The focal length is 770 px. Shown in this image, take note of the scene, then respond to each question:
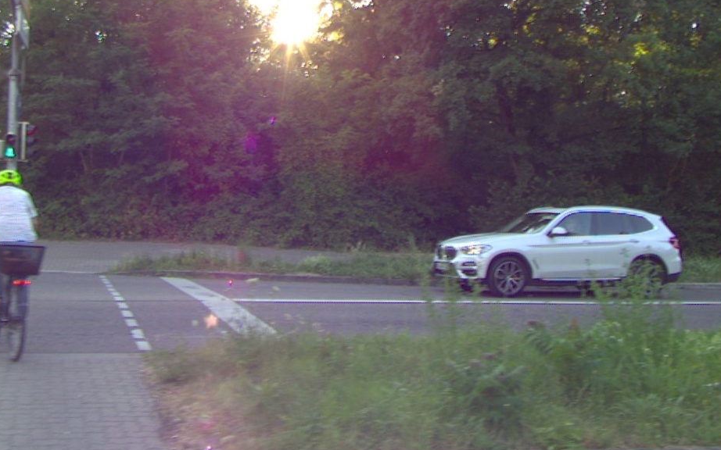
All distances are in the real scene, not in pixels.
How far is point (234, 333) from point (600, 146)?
1975 centimetres

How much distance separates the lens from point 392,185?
88.2 feet

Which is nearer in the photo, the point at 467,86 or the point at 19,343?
the point at 19,343

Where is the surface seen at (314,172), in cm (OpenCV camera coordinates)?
(-144, -155, 2339)

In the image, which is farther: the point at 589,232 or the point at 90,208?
the point at 90,208

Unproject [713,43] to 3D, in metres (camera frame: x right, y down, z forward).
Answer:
(9.68, -4.89, 23.08)

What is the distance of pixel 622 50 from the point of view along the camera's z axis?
21.6m

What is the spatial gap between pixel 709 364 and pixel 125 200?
19598 mm

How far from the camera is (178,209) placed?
78.1 ft

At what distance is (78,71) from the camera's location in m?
20.9

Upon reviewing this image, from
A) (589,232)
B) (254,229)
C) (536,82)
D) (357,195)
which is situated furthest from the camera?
(357,195)

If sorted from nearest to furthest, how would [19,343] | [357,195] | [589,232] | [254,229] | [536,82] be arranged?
[19,343] → [589,232] → [536,82] → [254,229] → [357,195]

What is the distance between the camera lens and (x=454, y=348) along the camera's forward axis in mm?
6742

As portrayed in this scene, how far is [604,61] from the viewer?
21283 millimetres

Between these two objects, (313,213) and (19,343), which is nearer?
(19,343)

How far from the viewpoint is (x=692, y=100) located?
23.1 metres

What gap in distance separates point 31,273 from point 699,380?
17.6ft

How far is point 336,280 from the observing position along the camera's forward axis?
15.1 meters

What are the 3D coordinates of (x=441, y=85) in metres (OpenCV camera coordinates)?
(2.08, -3.58, 21.02)

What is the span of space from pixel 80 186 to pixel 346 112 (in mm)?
10124

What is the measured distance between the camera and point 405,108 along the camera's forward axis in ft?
70.3

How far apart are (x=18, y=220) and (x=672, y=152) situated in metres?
25.8

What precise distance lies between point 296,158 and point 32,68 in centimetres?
838
